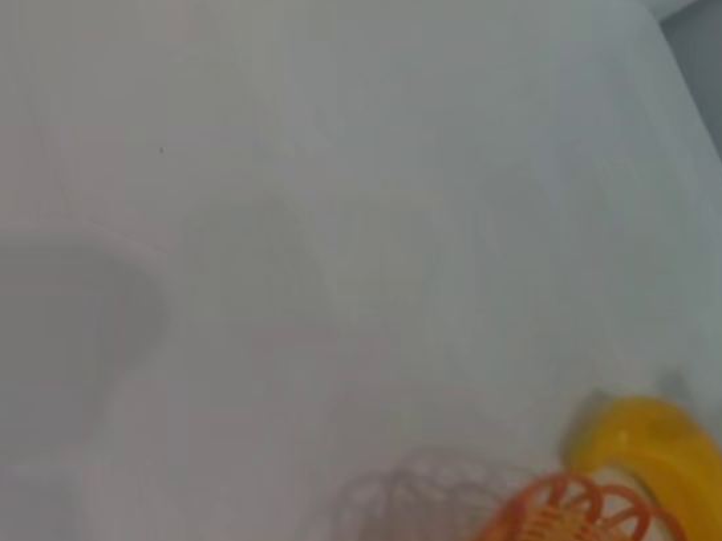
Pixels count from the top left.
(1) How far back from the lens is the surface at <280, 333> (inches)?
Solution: Roughly 10.4 inches from the viewpoint.
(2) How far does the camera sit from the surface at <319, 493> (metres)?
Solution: Close to 0.248 metres.
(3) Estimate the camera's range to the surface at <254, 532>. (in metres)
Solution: 0.225 metres, roughly.
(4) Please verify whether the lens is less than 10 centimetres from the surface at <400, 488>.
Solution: no
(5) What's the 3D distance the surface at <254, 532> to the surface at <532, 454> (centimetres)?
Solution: Roughly 15.8 centimetres in a straight line.
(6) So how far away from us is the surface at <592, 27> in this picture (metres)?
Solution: Roughly 0.656 metres.
